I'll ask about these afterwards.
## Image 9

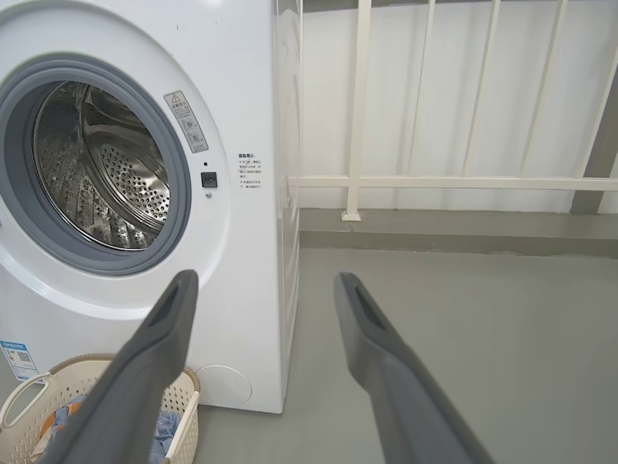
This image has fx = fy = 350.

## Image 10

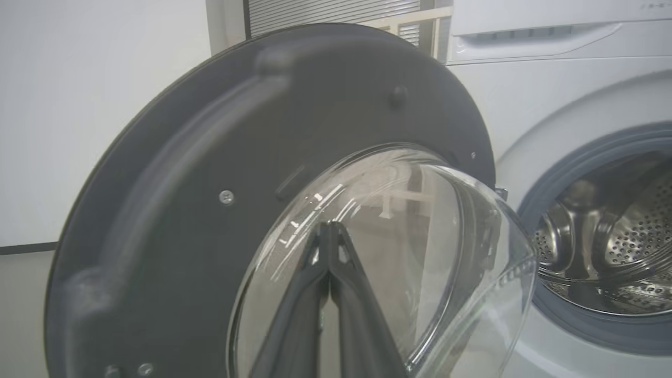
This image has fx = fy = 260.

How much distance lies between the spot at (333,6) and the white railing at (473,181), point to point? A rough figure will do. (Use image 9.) about 742mm
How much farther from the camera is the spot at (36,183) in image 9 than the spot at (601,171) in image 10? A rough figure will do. 187mm
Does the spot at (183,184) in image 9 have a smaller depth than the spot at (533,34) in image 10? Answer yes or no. no
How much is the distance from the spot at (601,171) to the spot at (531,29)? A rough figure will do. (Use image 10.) about 211mm
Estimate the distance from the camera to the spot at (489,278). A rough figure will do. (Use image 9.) about 1113mm
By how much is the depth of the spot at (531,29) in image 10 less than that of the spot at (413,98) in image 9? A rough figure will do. 928mm
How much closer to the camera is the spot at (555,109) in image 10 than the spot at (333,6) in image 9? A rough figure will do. 784mm
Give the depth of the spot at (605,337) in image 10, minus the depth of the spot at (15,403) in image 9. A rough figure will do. -111mm
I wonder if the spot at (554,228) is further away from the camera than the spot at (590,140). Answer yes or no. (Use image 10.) yes
